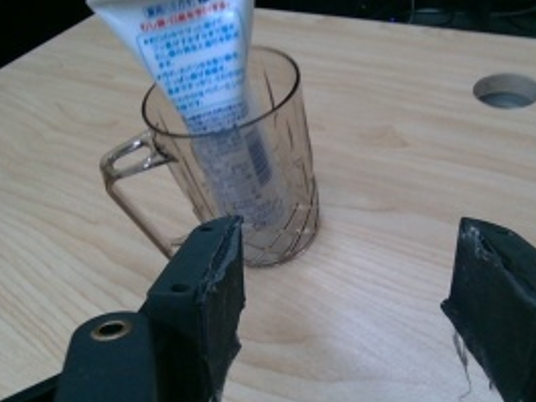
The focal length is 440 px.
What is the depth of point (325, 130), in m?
0.342
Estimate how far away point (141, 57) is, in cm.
17.1
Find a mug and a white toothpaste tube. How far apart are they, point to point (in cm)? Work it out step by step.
Mug: pixel (238, 167), depth ≈ 20.1 cm
White toothpaste tube: pixel (185, 29), depth ≈ 17.1 cm
Gap across the image ≈ 5.2 cm
Depth gap = 20.1 - 17.1 = 3.0 cm
Distance = √(gap across the image² + depth gap²) = √(5.2² + 3.0²) = 6.0 cm
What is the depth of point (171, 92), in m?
0.177
